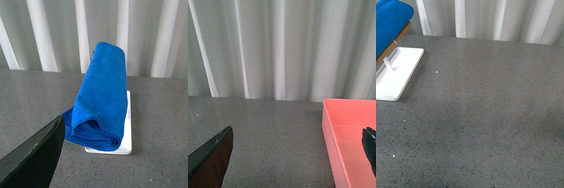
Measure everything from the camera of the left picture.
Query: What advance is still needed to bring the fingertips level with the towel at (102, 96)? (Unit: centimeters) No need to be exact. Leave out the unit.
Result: 20
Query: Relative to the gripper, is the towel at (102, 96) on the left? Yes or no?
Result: yes
